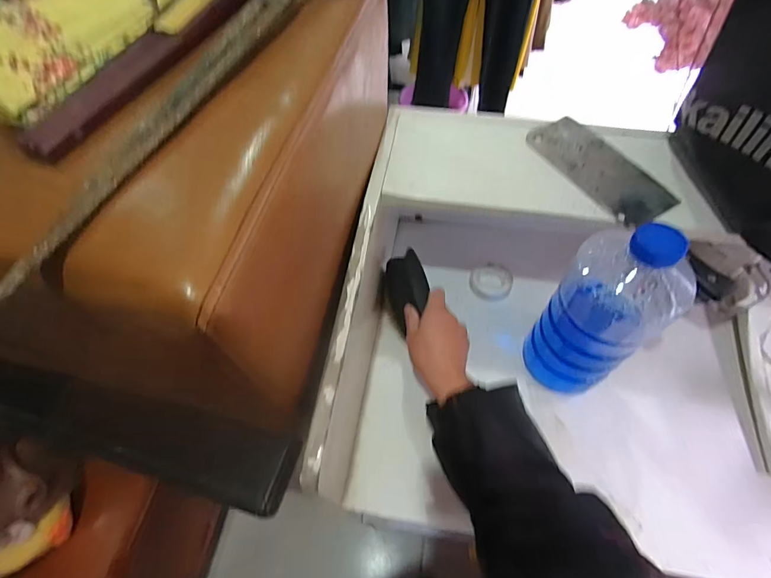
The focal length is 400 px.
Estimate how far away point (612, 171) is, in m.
0.466
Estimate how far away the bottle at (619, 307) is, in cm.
43.3
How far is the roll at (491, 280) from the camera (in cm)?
60.6
